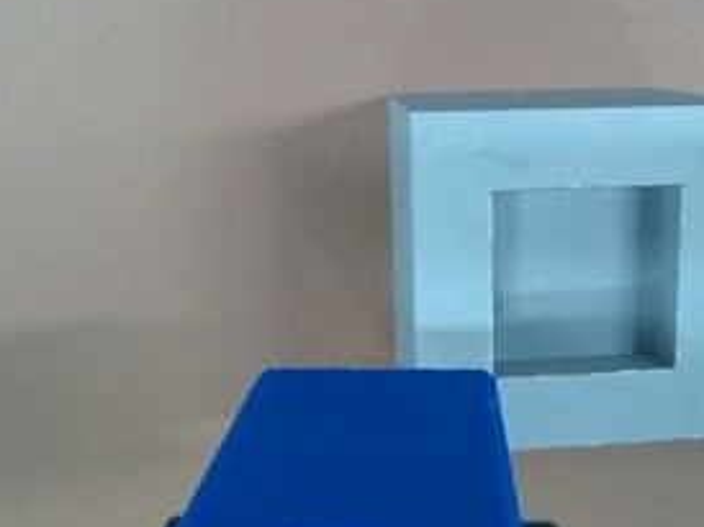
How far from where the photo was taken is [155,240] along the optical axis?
0.323 meters

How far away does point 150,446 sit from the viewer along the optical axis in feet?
1.111

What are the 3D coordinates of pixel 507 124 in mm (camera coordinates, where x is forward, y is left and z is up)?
(237, -38, 34)

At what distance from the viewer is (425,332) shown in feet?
0.822

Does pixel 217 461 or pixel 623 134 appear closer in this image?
pixel 217 461

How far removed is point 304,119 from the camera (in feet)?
1.037

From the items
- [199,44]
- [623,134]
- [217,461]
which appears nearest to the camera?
[217,461]

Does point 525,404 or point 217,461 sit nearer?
point 217,461

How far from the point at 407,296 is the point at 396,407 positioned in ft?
0.358

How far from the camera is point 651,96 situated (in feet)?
0.903

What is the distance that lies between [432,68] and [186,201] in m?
0.090

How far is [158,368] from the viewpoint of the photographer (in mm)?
333

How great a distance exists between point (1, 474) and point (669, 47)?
261 millimetres

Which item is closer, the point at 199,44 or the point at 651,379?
the point at 651,379

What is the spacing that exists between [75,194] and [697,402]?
19.7 cm

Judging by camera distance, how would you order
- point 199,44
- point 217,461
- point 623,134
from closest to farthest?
point 217,461
point 623,134
point 199,44

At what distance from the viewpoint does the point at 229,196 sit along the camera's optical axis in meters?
0.321

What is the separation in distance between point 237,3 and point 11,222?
0.325 ft

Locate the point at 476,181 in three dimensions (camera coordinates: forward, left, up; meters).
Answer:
(0.240, -0.031, 0.020)

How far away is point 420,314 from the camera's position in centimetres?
24.9

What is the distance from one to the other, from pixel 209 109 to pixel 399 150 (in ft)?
0.241

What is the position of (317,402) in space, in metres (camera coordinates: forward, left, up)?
(0.166, 0.005, -0.023)

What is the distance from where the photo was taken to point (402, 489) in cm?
13.4
